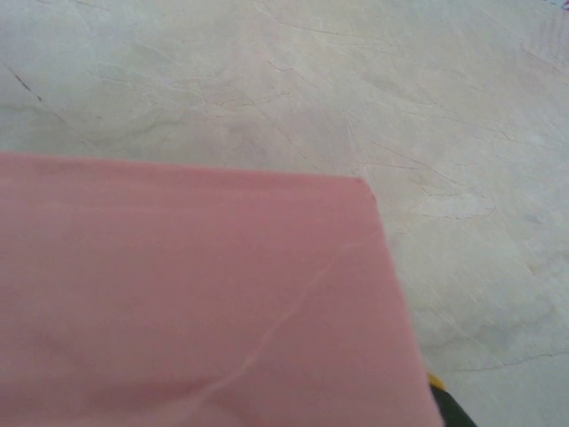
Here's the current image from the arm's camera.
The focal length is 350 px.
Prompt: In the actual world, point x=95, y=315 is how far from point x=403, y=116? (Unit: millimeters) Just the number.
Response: 190

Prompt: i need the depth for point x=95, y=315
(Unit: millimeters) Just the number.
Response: 119

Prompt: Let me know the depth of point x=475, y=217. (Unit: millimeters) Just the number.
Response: 195

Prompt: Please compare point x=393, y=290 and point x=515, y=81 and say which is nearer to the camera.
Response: point x=393, y=290

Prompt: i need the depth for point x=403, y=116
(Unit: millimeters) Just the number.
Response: 211

